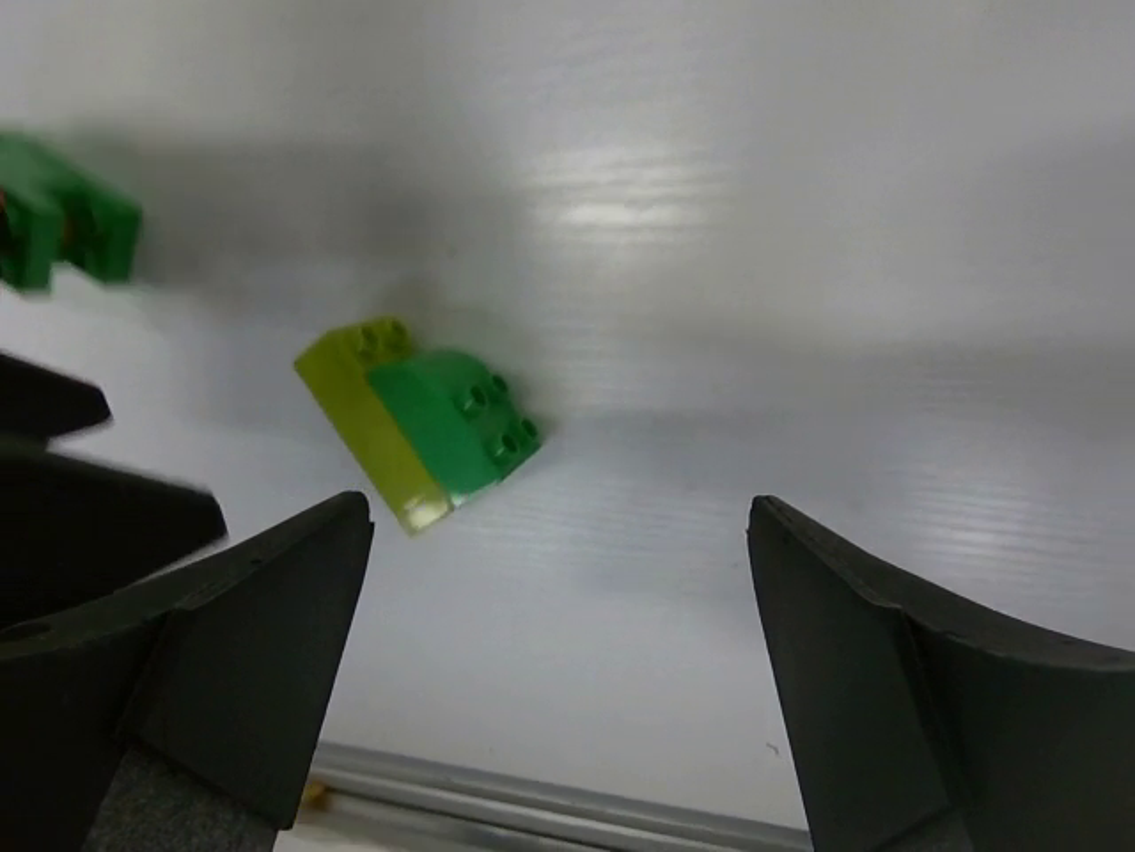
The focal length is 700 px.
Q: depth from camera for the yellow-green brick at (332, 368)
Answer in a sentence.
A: Measured from the camera, the yellow-green brick at (332, 368) is 20.0 centimetres away.
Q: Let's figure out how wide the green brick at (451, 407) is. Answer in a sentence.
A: Side to side, the width of the green brick at (451, 407) is about 3.5 centimetres.
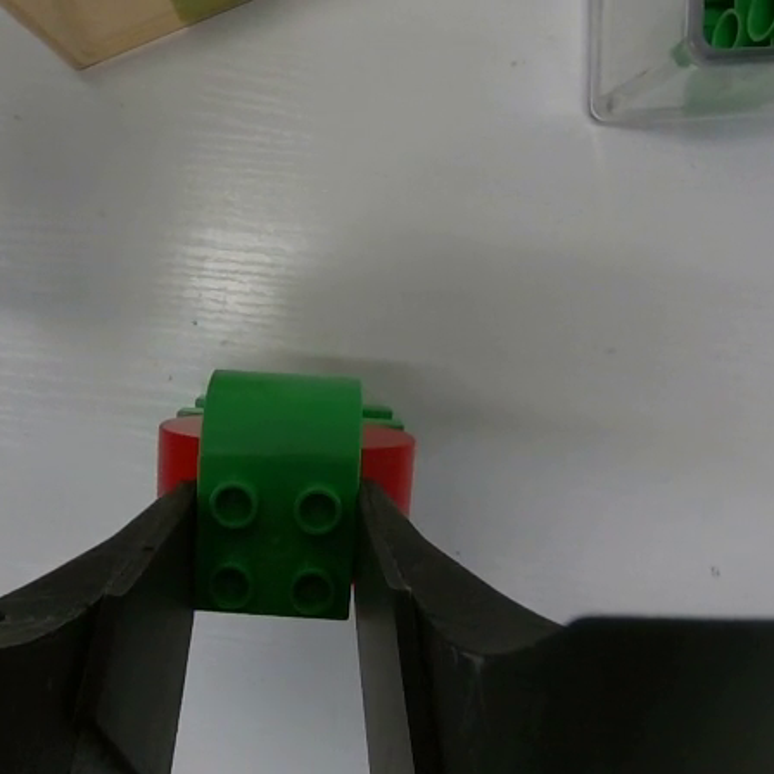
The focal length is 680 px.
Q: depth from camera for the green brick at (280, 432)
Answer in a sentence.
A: Measured from the camera, the green brick at (280, 432) is 13.2 centimetres away.
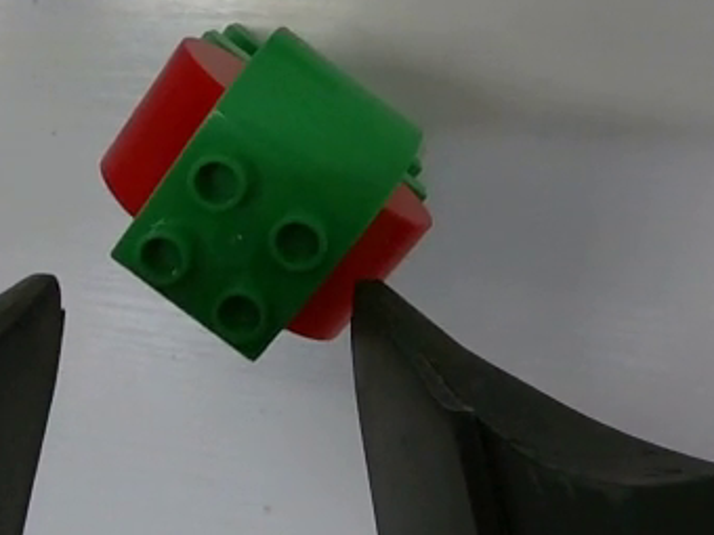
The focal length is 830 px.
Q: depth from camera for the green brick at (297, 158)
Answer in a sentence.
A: Measured from the camera, the green brick at (297, 158) is 13.8 centimetres away.
